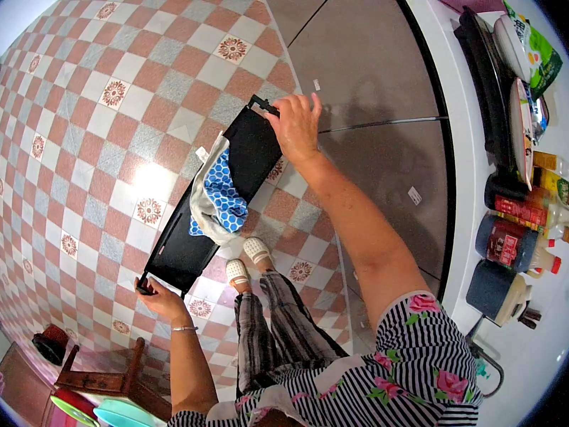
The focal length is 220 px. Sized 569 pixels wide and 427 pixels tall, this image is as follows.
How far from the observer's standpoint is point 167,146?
828mm

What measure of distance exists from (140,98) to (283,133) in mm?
816

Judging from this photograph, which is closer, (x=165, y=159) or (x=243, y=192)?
(x=243, y=192)

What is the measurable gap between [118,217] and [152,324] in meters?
0.688

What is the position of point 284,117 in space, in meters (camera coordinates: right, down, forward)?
(0.002, -0.167, 0.356)

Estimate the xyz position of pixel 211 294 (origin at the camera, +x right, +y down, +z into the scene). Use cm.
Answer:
(-38.7, 44.5, 108.8)

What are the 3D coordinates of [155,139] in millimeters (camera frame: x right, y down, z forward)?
(-567, -324, 804)

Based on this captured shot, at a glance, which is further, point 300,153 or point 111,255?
point 111,255

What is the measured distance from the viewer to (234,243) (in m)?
1.029

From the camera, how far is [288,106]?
35.5 cm

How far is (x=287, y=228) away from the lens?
3.617ft

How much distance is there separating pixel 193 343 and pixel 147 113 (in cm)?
91.8

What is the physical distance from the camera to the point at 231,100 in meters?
0.870

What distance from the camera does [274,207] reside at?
1.045 meters

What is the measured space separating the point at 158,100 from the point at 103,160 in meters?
0.395

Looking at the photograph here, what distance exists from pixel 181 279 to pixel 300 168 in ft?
1.346

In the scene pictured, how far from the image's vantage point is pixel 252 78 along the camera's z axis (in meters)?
0.852

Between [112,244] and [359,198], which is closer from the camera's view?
[359,198]

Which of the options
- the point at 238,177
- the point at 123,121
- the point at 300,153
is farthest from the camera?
the point at 123,121

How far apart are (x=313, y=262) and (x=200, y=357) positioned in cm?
90.6

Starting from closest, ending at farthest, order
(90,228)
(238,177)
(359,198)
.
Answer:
(359,198), (238,177), (90,228)

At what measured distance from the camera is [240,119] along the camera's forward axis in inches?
17.87

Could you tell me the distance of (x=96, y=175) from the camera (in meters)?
0.751
